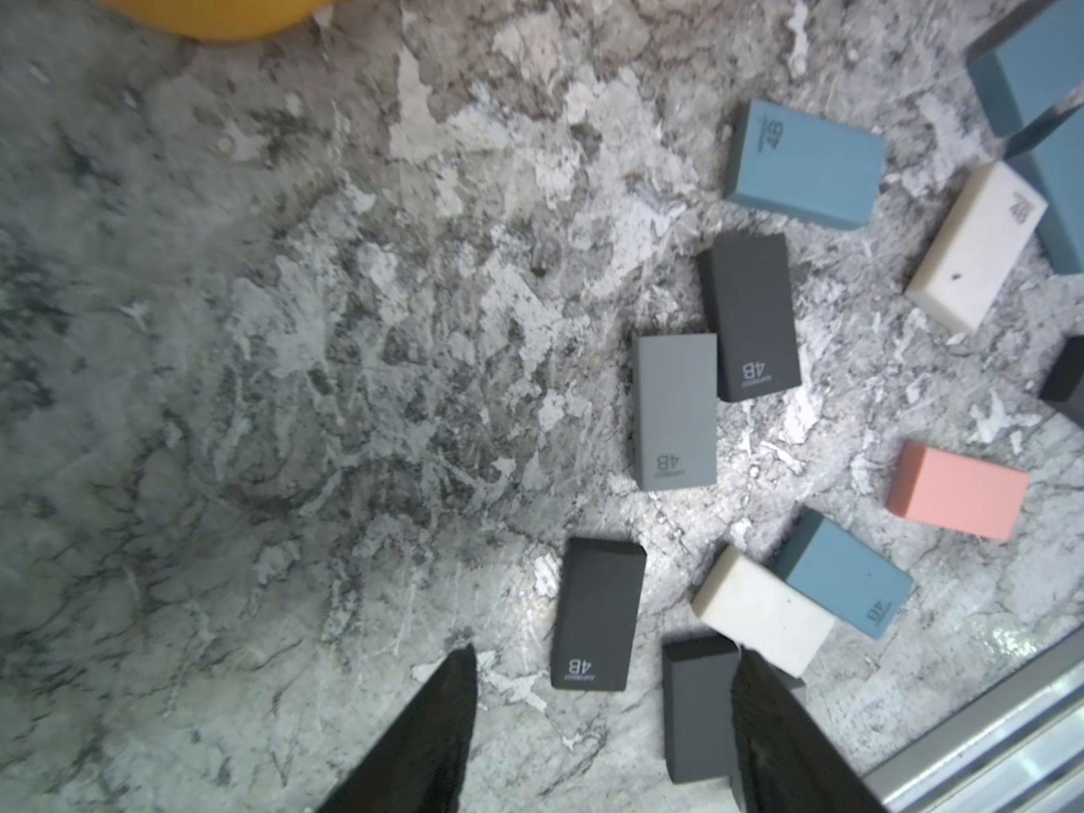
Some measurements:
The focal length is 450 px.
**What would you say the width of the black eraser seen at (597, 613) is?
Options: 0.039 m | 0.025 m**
0.025 m

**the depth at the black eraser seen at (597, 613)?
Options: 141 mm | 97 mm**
141 mm

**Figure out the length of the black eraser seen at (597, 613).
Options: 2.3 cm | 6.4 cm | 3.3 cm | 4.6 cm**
4.6 cm

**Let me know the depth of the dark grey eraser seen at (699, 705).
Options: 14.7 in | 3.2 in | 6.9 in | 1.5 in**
3.2 in

